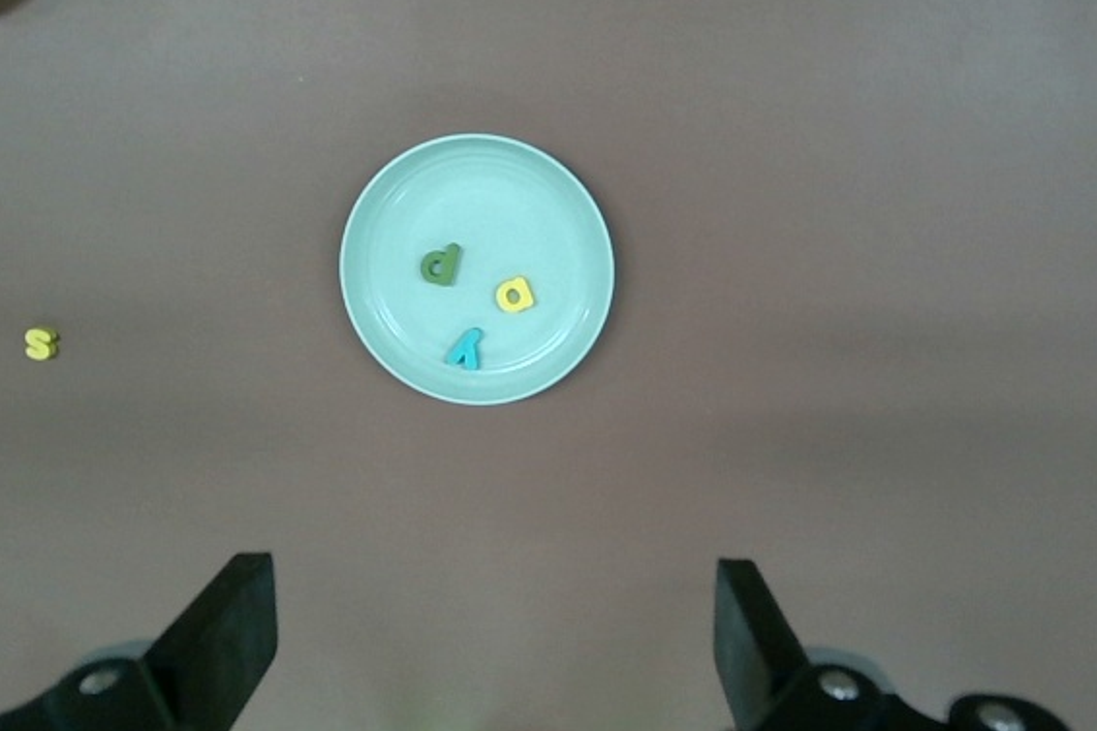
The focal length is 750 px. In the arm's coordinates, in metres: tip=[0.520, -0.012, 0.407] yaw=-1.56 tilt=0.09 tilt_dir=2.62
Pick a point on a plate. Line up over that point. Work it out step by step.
Plate: at (528, 278)
Spot straight below the gripper: (554, 279)
Gap right in the image ≈ -0.020 m
Gap up in the image ≈ 0.001 m
Image right, in the arm's axes = (cos(yaw), sin(yaw)) = (cos(-1.56), sin(-1.56)) = (0.011, -1.000)
Image up, in the arm's axes = (-sin(yaw), cos(yaw)) = (1.000, 0.011)
Move = gap right × image right + gap up × image up = -0.020 × (0.011, -1.000) + 0.001 × (1.000, 0.011) = (0.001, 0.020) m
Target = tip + move = (0.520, -0.012) + (0.001, 0.020) = (0.521, 0.008) m
Distance to move = √(0.001² + 0.020²) = 0.02002 m
Lined up before the move (within 0.02 m)? 0.02002 ≥ 0.02, so no
